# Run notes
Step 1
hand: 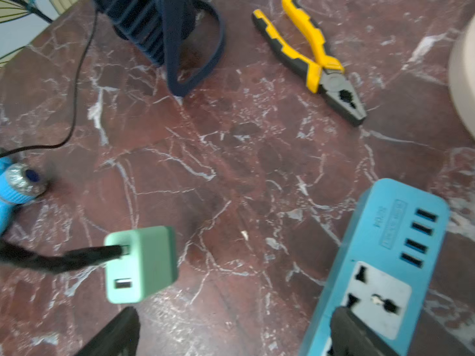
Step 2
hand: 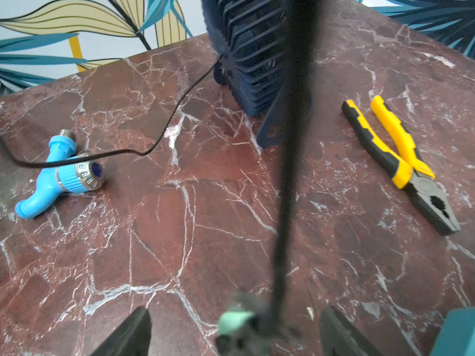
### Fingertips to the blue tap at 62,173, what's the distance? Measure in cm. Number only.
23.4

